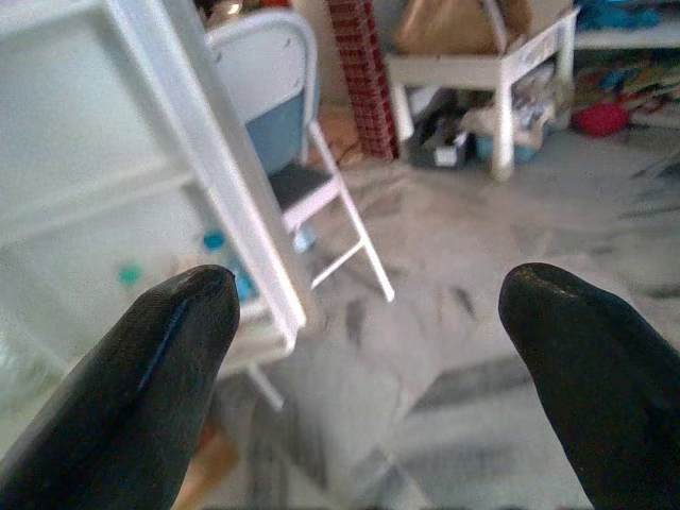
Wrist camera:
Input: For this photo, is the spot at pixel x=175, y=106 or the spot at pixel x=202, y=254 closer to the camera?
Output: The spot at pixel x=175, y=106 is in front.
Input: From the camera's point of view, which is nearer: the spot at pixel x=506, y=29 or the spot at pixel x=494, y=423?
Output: The spot at pixel x=494, y=423 is the nearer one.
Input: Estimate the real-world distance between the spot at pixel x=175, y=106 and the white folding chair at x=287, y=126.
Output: About 47.0cm apart.
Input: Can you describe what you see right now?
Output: I see a blurry, tilted view of a room with a grey marbled floor, a white folding chair beside a white shelf unit, and a small white table with a tan bag on it, with my two dark gripper fingers in the foreground.
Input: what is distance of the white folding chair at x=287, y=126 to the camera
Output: The depth is 91.1cm.
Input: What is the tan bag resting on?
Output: A small white table.
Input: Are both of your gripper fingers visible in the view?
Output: Yes, both of my dark gripper fingers are visible, one on each side.
